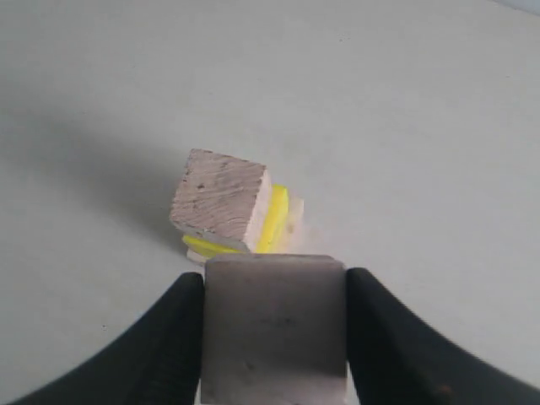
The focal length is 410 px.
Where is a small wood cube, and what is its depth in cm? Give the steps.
Position in the image: (224, 193)
Edge pixels: (210, 241), (234, 158)
Size in pixels = √((234 - 210)² + (241 - 158)²) = 86 px
Physical size ≈ 5.4 cm
Distance = focal length · physical size / size in pixels = 410 · 5.4 / 86 = 25.7 cm
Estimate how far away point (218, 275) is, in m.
0.107
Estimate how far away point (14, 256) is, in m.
0.443
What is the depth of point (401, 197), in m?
0.434
